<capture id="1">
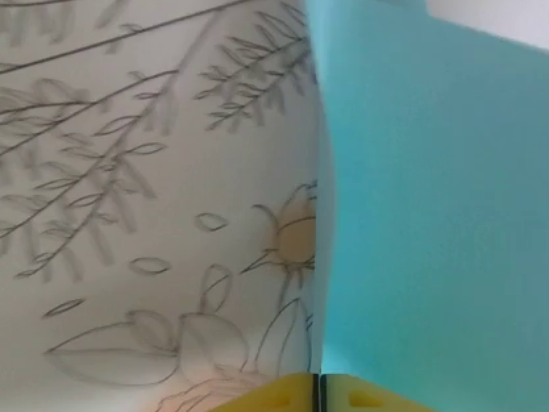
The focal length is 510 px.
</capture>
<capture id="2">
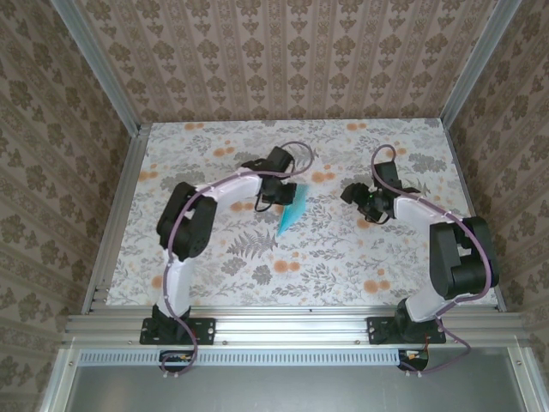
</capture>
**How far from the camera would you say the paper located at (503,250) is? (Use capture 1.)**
10.1 centimetres.

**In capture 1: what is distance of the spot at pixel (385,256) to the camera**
10.8 centimetres.

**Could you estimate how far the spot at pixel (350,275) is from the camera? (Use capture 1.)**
11.1 centimetres.

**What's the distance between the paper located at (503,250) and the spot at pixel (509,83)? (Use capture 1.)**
3.4 centimetres.

